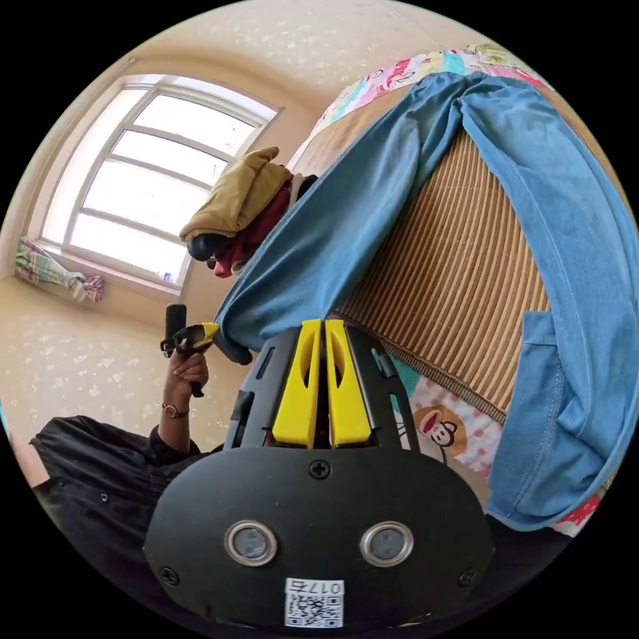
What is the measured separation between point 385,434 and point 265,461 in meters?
0.042

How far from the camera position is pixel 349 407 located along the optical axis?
0.223ft

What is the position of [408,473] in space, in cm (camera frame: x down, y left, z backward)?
(4.3, -2.6, -4.1)

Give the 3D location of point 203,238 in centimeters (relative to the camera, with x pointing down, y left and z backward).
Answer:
(-18.2, 24.3, -31.5)

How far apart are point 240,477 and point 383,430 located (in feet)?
0.165

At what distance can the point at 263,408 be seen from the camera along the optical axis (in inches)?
2.62

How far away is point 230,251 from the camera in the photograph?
361mm

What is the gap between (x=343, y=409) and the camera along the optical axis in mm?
67

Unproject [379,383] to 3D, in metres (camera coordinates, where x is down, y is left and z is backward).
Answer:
(0.025, -0.026, -0.076)

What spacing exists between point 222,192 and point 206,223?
0.083m

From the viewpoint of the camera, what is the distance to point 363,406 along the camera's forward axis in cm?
6.8

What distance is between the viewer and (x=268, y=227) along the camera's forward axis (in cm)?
36.5

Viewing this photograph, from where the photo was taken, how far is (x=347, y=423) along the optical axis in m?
0.063

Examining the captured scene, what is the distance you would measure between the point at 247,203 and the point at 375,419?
1.421 ft

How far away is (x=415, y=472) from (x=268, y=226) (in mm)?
440

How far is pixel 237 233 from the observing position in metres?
0.351

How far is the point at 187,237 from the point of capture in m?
0.315

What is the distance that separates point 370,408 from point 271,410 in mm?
38
